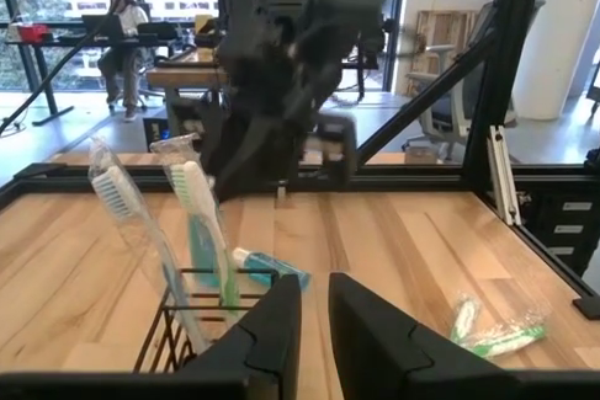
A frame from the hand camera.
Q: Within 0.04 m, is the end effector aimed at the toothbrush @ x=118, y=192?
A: no
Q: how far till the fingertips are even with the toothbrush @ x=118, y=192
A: 10.2 cm
